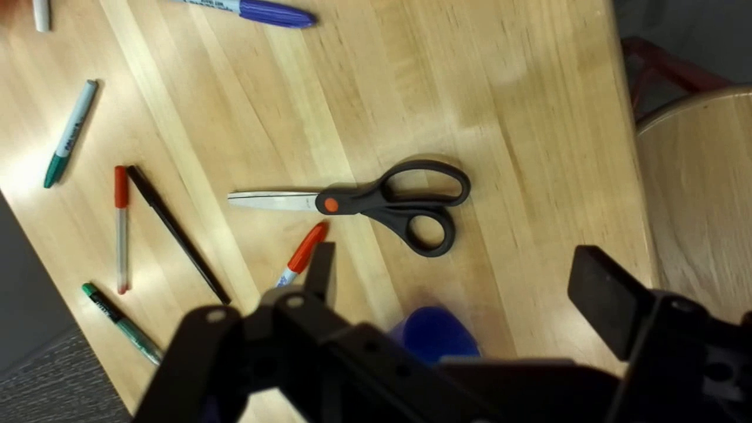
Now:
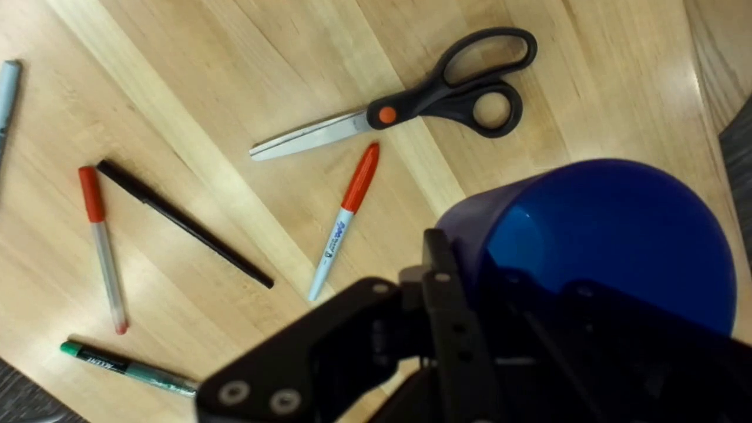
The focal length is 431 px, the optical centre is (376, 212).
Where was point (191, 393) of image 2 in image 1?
[157, 362]
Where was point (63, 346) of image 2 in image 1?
[84, 286]
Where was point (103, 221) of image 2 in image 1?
[125, 208]
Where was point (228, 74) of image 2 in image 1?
[225, 132]
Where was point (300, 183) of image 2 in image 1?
[263, 232]
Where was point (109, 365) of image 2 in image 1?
[107, 313]
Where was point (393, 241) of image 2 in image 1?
hidden
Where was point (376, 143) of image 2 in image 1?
[325, 223]
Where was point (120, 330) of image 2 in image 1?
[120, 291]
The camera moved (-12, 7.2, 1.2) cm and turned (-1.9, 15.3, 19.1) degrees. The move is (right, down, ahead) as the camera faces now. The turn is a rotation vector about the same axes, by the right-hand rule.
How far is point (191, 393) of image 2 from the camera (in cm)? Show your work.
Match in image 1: (157, 362)
Lens distortion: small
Corrected for the turn = (157, 362) rotated by (1.9, -15.3, -19.1) degrees = (68, 465)
Disparity in x = 68 − 191 = -123 px
Pixels from centre = 68 − 376 = -308 px
Depth = (focal length × move right − pixels from centre × move ahead) / disparity = (431 × (-12) − (-308) × 1.2) / (-123) = (-5172 − (-369.6)) / (-123) = -4802.4 / (-123) = 39.0 cm
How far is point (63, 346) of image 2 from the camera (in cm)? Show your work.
Match in image 1: (84, 286)
Lens distortion: small
Corrected for the turn = (84, 286) rotated by (1.9, -15.3, -19.1) degrees = (-66, 424)
Disparity in x = -66 − 63 = -129 px
Pixels from centre = -66 − 376 = -442 px
Depth = (focal length × move right − pixels from centre × move ahead) / disparity = (431 × (-12) − (-442) × 1.2) / (-129) = (-5172 − (-530.4)) / (-129) = -4641.6 / (-129) = 36.0 cm
